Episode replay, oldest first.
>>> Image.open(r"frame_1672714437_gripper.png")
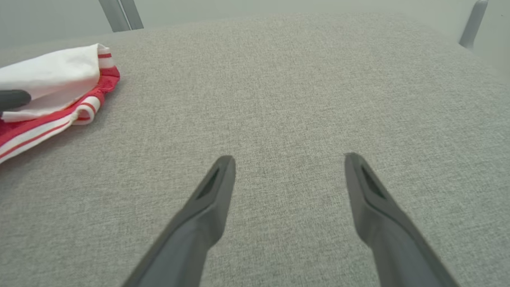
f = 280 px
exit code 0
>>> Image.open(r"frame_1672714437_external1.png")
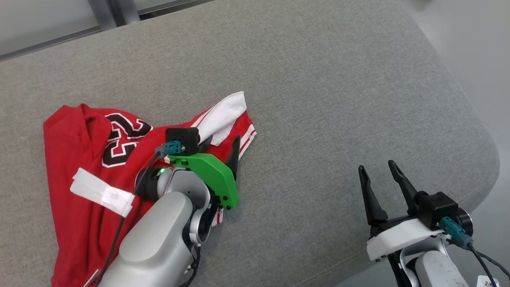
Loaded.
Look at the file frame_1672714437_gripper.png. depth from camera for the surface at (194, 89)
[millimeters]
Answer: 254 millimetres
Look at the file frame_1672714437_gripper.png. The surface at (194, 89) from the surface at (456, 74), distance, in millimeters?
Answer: 254 millimetres
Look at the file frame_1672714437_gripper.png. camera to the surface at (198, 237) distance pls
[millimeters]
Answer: 78 millimetres
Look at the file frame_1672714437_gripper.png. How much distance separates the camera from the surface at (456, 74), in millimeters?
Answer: 253 millimetres
